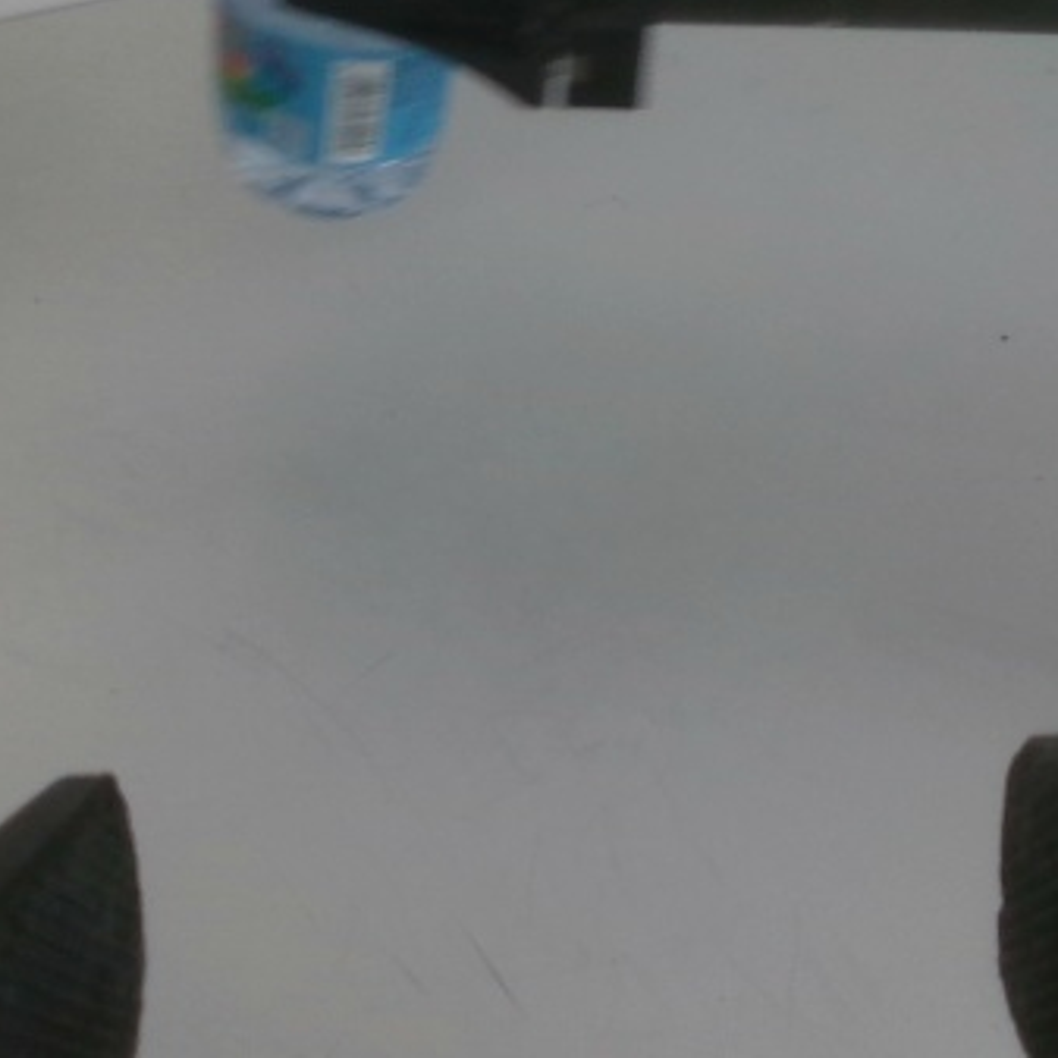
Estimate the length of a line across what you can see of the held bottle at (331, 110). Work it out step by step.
Physical size ≈ 6.4 cm
Endpoints: (216, 22), (418, 177)
Apparent size = sqrt((418 - 216)^2 + (177 - 22)^2) = 255 px
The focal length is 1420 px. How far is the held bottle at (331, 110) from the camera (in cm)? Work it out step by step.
Distance from the camera = focal length * physical size / apparent size = 1420 * 6.4 / 255 = 35.6 cm
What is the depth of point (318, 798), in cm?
37.7
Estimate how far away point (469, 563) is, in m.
0.43
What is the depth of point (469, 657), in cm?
41.1
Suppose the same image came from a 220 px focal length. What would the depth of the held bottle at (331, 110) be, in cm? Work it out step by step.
Distance from the camera = focal length * physical size / apparent size = 220 * 6.4 / 255 = 5.5 cm
